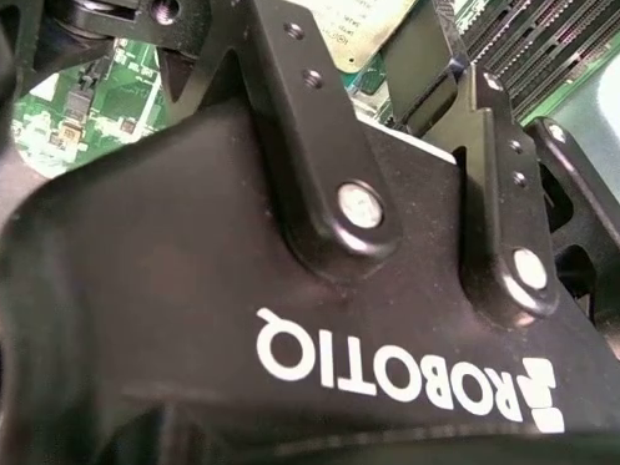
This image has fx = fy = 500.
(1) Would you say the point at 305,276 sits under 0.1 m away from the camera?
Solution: Yep.
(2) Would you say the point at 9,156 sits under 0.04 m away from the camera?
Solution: Nope.
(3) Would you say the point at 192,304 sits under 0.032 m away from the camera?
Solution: Nope.
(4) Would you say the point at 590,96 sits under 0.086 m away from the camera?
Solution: Nope.
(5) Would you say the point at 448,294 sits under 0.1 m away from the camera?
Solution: Yep.
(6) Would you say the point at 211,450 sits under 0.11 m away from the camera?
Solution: Yep.
